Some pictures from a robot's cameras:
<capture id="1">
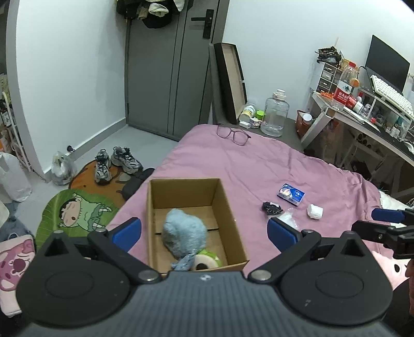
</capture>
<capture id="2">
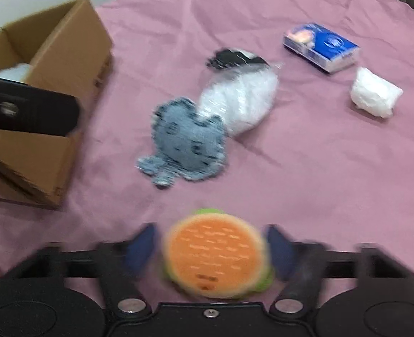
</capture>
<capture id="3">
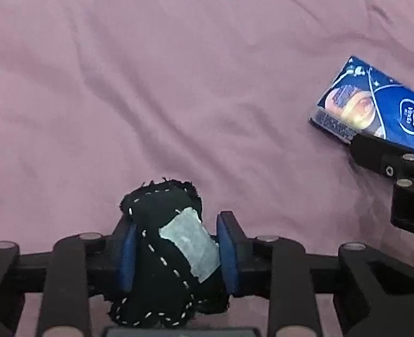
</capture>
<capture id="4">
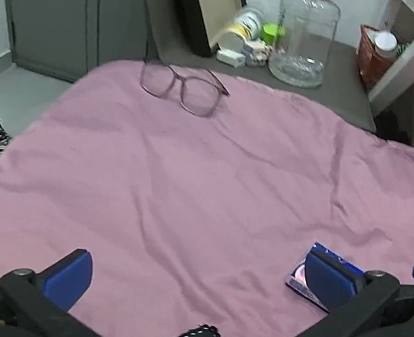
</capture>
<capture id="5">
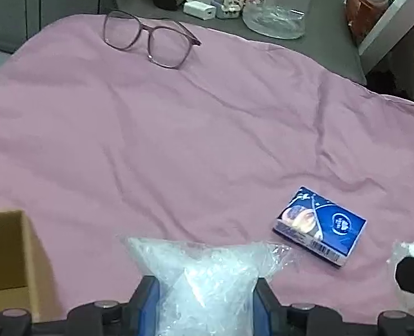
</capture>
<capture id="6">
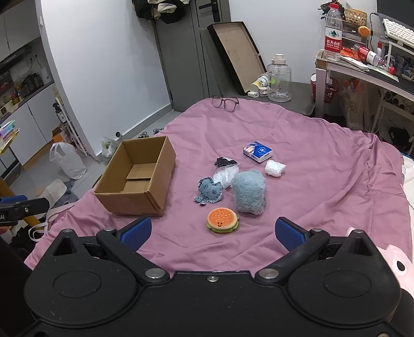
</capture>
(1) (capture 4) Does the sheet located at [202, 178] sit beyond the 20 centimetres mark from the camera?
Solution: Yes.
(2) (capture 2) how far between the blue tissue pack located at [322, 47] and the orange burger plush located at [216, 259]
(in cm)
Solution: 22.7
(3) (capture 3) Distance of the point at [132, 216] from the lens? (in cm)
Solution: 13.6
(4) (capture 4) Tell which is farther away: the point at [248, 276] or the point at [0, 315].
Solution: point at [248, 276]
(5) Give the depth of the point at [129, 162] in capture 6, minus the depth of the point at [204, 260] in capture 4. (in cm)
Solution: 25.8
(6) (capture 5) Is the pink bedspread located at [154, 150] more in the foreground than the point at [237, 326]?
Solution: No.
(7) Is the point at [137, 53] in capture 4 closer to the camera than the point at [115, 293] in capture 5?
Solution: No.
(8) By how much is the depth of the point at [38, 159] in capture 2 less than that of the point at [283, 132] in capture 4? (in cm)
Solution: 28.1
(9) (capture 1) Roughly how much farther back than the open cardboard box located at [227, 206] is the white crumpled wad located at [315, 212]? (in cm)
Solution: 8.3
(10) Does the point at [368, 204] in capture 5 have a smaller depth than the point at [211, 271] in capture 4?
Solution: No.
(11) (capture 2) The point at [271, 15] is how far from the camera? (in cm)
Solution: 30.9
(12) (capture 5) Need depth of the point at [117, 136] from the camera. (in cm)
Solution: 41.1
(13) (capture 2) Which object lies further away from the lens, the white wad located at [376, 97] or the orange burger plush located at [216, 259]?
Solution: white wad
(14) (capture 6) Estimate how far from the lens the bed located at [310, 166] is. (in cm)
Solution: 47.0
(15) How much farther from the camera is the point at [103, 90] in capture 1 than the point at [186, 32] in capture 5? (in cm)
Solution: 69.0
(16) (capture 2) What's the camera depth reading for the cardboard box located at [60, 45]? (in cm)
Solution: 19.2
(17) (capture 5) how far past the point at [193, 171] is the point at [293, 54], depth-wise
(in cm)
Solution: 16.9
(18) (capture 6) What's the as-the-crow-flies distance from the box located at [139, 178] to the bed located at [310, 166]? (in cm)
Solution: 48.1
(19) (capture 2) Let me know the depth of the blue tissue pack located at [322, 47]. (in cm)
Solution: 23.6
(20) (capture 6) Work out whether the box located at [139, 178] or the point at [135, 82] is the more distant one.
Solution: point at [135, 82]
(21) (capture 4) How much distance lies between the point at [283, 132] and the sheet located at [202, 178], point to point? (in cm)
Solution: 14.9
